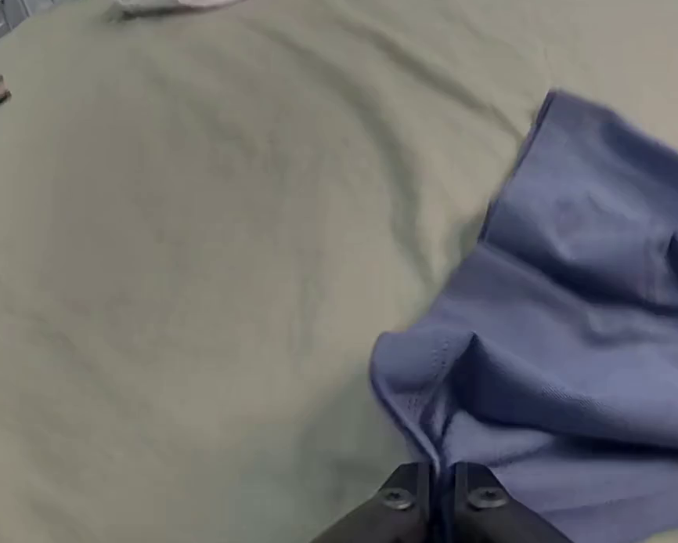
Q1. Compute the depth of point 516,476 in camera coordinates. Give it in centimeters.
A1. Approximately 13.9 centimeters

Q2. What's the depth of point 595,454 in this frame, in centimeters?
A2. Approximately 14.0 centimeters

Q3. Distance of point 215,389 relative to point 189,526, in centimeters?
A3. Approximately 6.0 centimeters

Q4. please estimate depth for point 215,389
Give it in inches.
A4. Approximately 7.4 inches

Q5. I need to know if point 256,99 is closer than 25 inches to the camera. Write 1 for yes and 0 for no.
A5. 1

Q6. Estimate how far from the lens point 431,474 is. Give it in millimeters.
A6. Approximately 99 millimeters

